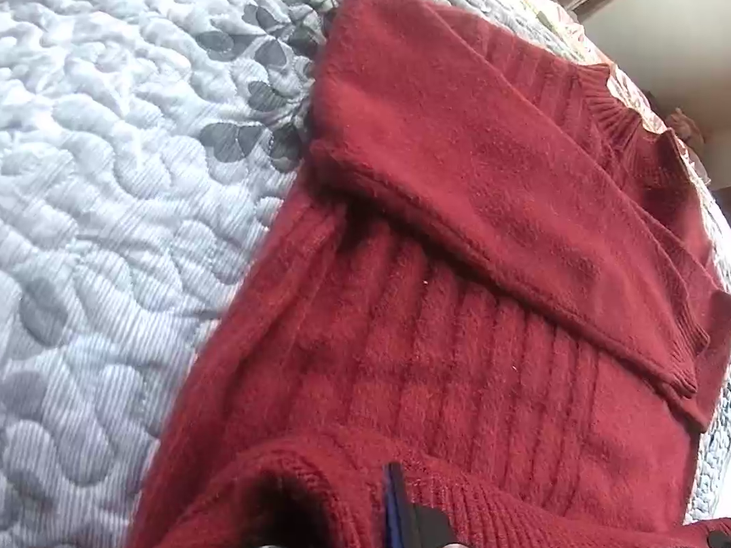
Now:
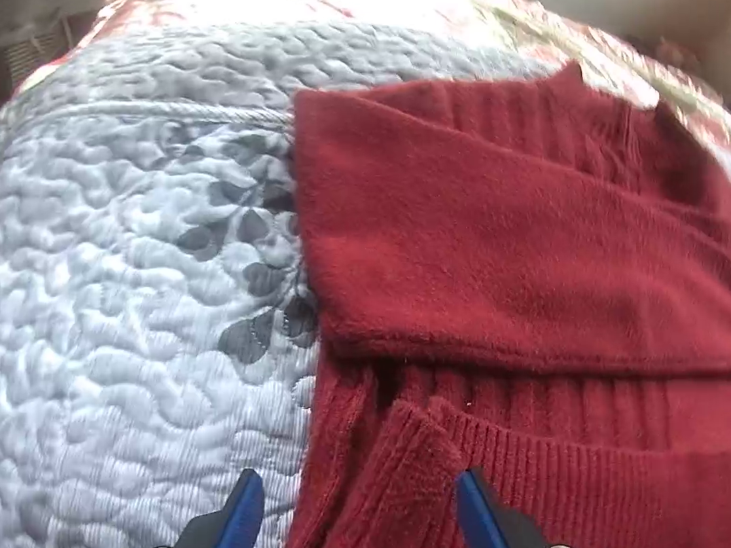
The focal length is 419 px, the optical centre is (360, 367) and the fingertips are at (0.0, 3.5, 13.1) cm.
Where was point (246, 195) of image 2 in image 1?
[276, 27]
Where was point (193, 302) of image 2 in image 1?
[189, 89]
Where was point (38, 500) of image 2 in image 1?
out of view
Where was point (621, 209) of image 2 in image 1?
[604, 191]
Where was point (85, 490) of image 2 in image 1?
out of view
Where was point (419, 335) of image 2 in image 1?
[406, 191]
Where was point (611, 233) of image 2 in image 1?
[589, 204]
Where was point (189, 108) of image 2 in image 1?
out of view
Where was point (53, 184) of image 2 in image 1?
out of view
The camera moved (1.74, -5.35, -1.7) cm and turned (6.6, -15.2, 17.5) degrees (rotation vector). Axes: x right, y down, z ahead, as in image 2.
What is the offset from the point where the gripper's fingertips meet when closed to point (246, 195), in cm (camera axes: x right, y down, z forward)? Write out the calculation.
In image 1: (276, 27)
Lens distortion: too large to triangulate
Depth ≈ 22.4 cm
Right of the camera ≈ -6.7 cm
Down from the camera ≈ -10.1 cm
Offset = (right, down, depth) - fingertips = (-6.7, -10.1, 22.4) - (0.0, 3.5, 13.1) = (-6.7, -13.6, 9.3) cm
Between the fingers? no
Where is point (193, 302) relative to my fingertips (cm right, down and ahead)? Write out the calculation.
In image 1: (189, 89)
Lens distortion: too large to triangulate
Depth ≈ 19.8 cm
Right of the camera ≈ -8.4 cm
Down from the camera ≈ -3.3 cm
Offset = (right, down, depth) - fingertips = (-8.4, -3.3, 19.8) - (0.0, 3.5, 13.1) = (-8.4, -6.8, 6.7) cm
Between the fingers? no
